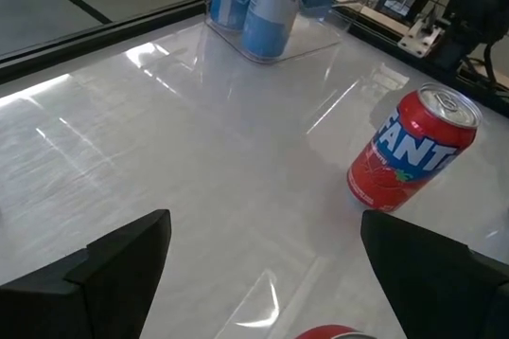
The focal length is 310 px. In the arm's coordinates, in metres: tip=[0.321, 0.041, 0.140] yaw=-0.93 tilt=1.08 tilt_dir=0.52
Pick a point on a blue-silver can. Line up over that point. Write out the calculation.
Blue-silver can: pixel (276, 22)
Going straight down, the gripper lands at: (214, 330)
Offset right in the image ≈ 0.050 m
Offset up in the image ≈ 0.355 m
Image right, in the arm's axes = (cos(yaw), sin(yaw)) = (cos(-0.93), sin(-0.93)) = (0.598, -0.802)
Image up, in the arm's axes = (-sin(yaw), cos(yaw)) = (0.802, 0.598)
Move = offset right × image right + offset up × image up = 0.050 × (0.598, -0.802) + 0.355 × (0.802, 0.598) = (0.315, 0.172) m
Goal = tip + move = (0.321, 0.041) + (0.315, 0.172) = (0.636, 0.213) m
Length of the move = √(0.315² + 0.172²) = 0.359 m
Lined up before the move (within 0.02 m)? 0.359 ≥ 0.02, so no
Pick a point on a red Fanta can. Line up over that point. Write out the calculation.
Red Fanta can: pixel (426, 133)
Going straight down, the gripper lands at: (214, 330)
Offset right in the image ≈ 0.144 m
Offset up in the image ≈ 0.122 m
Image right, in the arm's axes = (cos(yaw), sin(yaw)) = (cos(-0.93), sin(-0.93)) = (0.598, -0.802)
Image up, in the arm's axes = (-sin(yaw), cos(yaw)) = (0.802, 0.598)
Move = offset right × image right + offset up × image up = 0.144 × (0.598, -0.802) + 0.122 × (0.802, 0.598) = (0.184, -0.043) m
Goal = tip + move = (0.321, 0.041) + (0.184, -0.043) = (0.505, -0.002) m
Length of the move = √(0.184² + (-0.043)²) = 0.189 m
Lined up before the move (within 0.02 m)? 0.189 ≥ 0.02, so no
